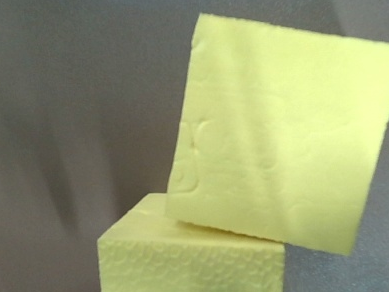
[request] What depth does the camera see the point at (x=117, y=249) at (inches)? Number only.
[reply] 4.8
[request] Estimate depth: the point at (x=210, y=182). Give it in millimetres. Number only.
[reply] 119
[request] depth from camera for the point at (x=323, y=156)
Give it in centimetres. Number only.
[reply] 11.3
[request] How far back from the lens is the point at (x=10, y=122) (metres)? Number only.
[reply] 0.193
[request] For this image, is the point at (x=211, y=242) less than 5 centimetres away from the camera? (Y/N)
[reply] N
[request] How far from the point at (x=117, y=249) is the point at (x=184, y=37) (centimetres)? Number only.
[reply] 9.7
